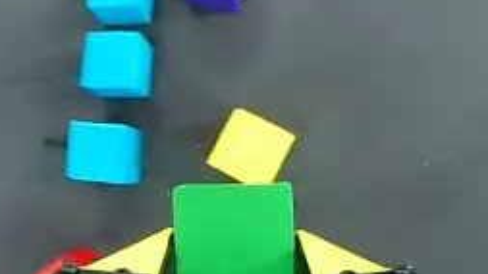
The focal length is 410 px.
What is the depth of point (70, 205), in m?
0.219
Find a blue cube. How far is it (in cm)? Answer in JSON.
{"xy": [105, 153], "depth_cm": 19.4}
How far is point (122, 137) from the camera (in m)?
0.197
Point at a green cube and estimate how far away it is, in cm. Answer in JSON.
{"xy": [234, 232], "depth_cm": 9.9}
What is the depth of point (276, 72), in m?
0.230
